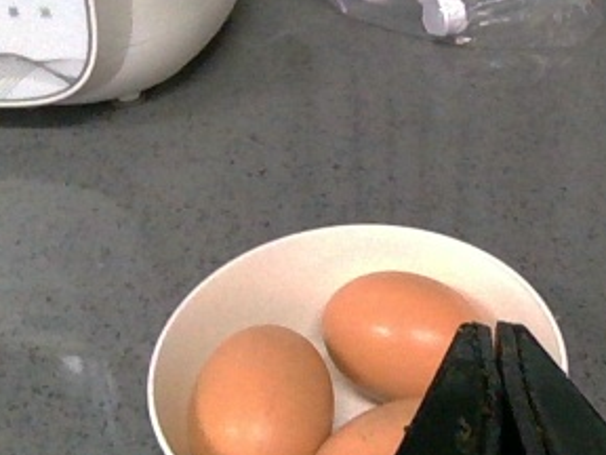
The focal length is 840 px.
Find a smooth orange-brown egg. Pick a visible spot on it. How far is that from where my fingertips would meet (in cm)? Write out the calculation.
Where the fingertips would meet: at (470, 348), depth ~ 10.0 cm
Smooth orange-brown egg: at (390, 323), depth ~ 26.0 cm
Forward = object depth - fingertip depth = 26.0 - 10.0 = 16.0 cm
Right of the fingertips ~ -1.2 cm
Down from the fingertips ~ 2.8 cm
Straight-line distance = sqrt(forward**2 + right**2 + down**2) = sqrt(16.0**2 + (-1.2)**2 + 2.8**2) = 16.3 cm
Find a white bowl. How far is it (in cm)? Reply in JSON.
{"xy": [278, 285], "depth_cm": 27.8}
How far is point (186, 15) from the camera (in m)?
0.447
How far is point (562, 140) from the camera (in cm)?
43.3
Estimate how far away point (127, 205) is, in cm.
38.3
